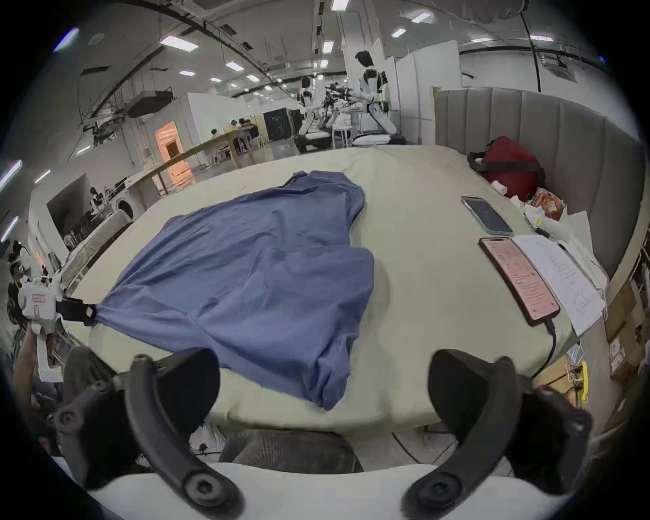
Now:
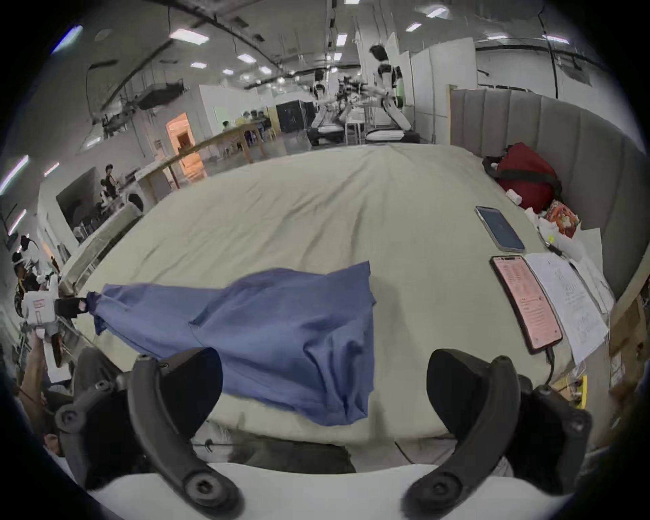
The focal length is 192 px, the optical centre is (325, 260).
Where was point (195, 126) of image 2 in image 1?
[184, 135]
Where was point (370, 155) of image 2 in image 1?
[358, 156]
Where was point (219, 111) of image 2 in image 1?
[207, 119]
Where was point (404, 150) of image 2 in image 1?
[390, 150]
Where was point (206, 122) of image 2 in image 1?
[194, 130]
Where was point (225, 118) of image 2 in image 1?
[213, 126]
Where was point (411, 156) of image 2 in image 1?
[398, 156]
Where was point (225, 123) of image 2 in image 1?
[214, 131]
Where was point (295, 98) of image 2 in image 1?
[282, 106]
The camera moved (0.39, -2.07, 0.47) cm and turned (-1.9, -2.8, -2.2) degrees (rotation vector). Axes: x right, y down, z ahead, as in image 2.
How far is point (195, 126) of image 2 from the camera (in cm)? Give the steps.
Match in image 1: (184, 135)
Lens distortion: too large to triangulate
Depth ≈ 464.8 cm
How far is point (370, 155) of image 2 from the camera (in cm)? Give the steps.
Match in image 1: (358, 156)
Lens distortion: too large to triangulate
Depth ≈ 72.1 cm
